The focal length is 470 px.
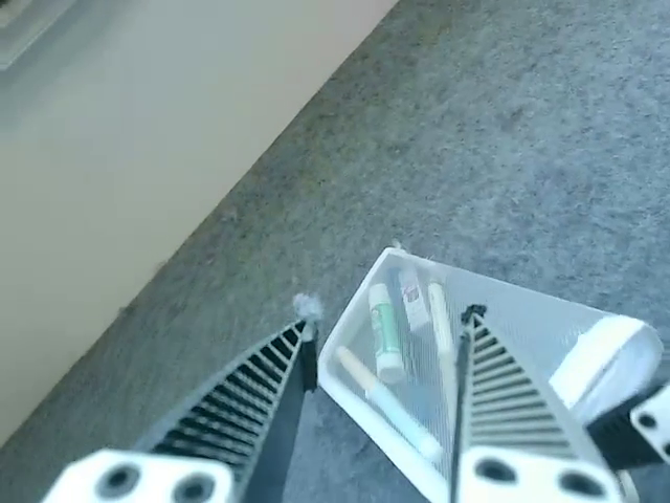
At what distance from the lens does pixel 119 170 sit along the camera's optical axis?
470 millimetres

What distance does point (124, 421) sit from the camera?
0.459 metres

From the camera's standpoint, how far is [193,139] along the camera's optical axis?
507mm

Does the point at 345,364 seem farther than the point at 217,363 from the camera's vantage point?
No

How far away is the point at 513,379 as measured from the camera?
3.83 inches

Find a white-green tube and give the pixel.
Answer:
[386, 347]

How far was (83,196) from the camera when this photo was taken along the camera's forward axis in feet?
1.504

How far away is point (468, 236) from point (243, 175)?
294 millimetres

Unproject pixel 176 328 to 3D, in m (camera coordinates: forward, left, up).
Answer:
(0.492, 0.163, -0.081)

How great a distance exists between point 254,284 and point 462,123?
0.836 ft

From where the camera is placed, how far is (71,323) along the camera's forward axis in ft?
1.665

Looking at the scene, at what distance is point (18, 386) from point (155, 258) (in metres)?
0.190

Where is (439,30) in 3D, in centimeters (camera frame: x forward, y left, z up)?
(53.4, -11.9, 24.6)

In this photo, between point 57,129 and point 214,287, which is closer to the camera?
point 57,129

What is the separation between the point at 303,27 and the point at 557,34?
265 mm

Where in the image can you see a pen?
[393, 414]

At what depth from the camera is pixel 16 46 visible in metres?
0.355

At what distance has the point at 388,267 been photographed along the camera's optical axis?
395 millimetres

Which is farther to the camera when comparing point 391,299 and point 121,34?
point 121,34
